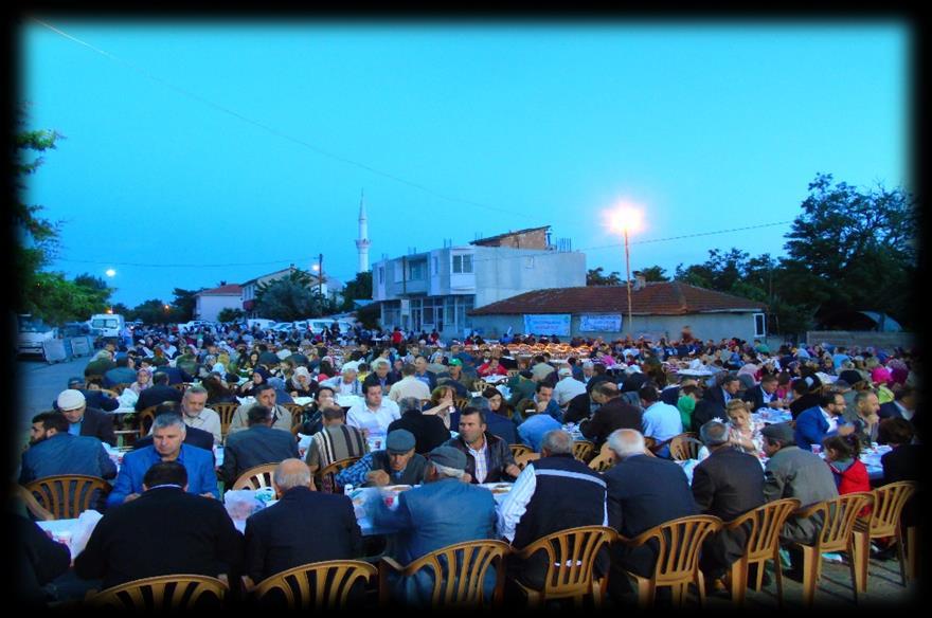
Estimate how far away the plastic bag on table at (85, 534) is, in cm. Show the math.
Endpoints: (98, 511), (72, 558)
True size ≈ 31.9 cm
Size in the image = √((98 - 72)² + (558 - 511)²) = 54 px
Focal length ≈ 650 px
Distance = focal length × true size / size in the image = 650 × 31.9 / 54 = 384.0 cm
